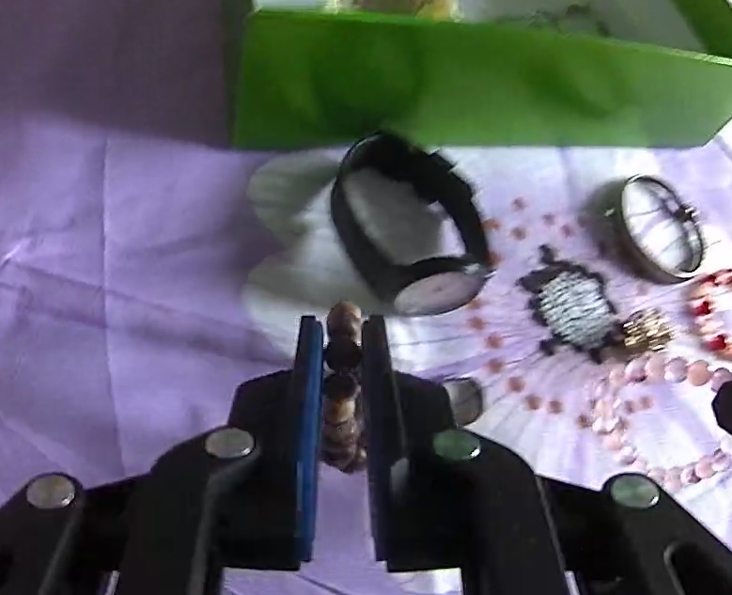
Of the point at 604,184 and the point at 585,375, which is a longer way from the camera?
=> The point at 604,184
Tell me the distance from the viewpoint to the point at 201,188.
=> Approximately 208mm
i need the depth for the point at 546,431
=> Approximately 209mm
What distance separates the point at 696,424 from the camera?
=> Approximately 229mm
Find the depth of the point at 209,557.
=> Approximately 65mm
